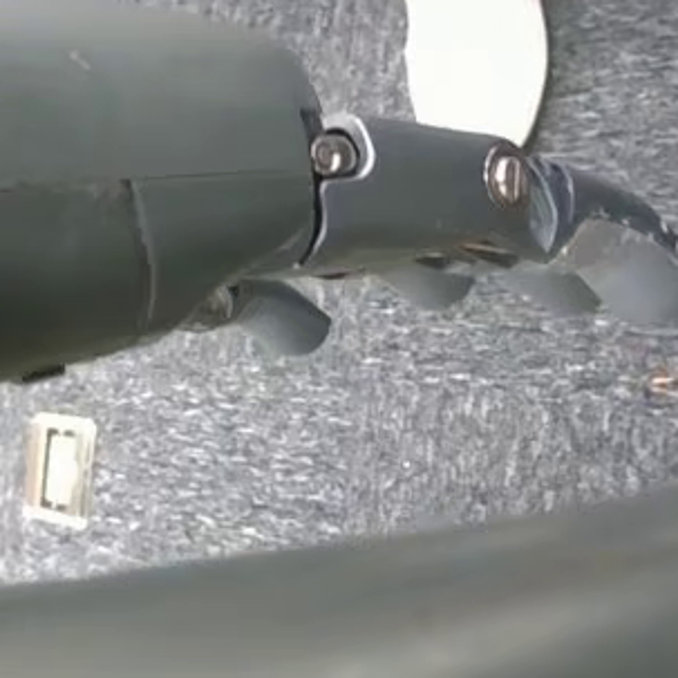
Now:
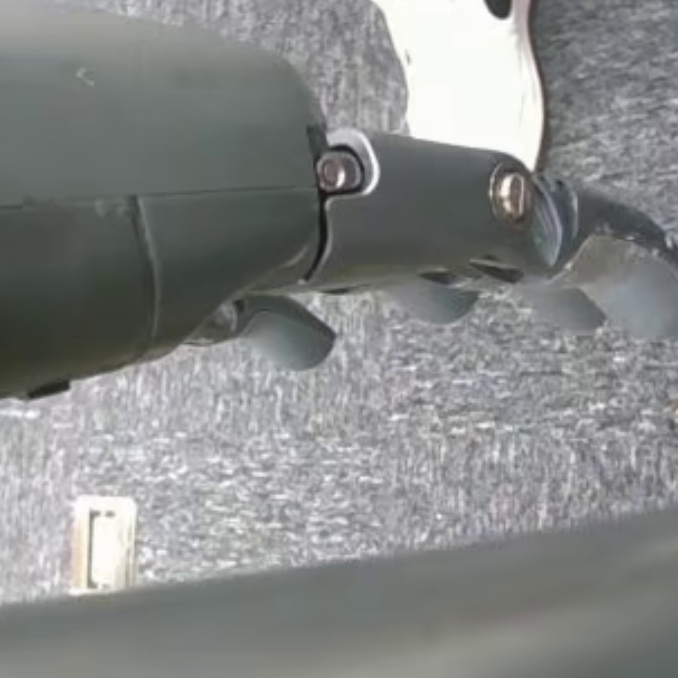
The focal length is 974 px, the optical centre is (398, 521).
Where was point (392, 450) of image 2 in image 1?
[363, 394]
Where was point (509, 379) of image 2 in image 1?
[487, 332]
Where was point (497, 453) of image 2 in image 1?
[470, 406]
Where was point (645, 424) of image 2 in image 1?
[621, 390]
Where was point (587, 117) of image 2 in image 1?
[589, 69]
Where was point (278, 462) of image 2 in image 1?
[246, 395]
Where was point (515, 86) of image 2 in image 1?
[518, 29]
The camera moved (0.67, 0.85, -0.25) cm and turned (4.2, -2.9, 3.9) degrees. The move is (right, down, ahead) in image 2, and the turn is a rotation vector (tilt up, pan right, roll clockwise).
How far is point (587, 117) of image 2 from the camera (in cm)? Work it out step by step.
In image 1: (589, 69)
Lens distortion: small
With the camera's turn undone = (589, 69) rotated by (-4.2, 2.9, -3.9) degrees = (606, 136)
Parallax in x = 606 - 587 = 19 px
Pixels from centre = 606 - 398 = 208 px
Depth = (focal length * move right - pixels from centre * move ahead) / parallax = (974 * 0.67 - 208 * (-0.25)) / 19 = (652.58 - (-52)) / 19 = 704.58 / 19 = 37.1 cm
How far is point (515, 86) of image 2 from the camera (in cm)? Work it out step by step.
In image 1: (518, 29)
Lens distortion: small
With the camera's turn undone = (518, 29) rotated by (-4.2, 2.9, -3.9) degrees = (533, 104)
Parallax in x = 533 - 515 = 18 px
Pixels from centre = 533 - 398 = 135 px
Depth = (focal length * move right - pixels from centre * move ahead) / parallax = (974 * 0.67 - 135 * (-0.25)) / 18 = (652.58 - (-33.75)) / 18 = 686.33 / 18 = 38.1 cm
